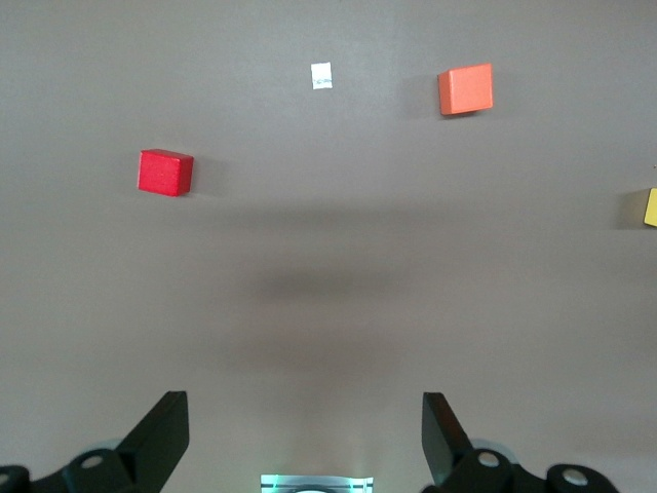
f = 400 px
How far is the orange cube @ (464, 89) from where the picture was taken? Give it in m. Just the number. 0.465
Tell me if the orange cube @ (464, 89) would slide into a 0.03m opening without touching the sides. no
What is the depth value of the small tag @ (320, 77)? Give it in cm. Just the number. 50.1
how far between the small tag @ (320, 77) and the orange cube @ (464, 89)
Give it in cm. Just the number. 17.6
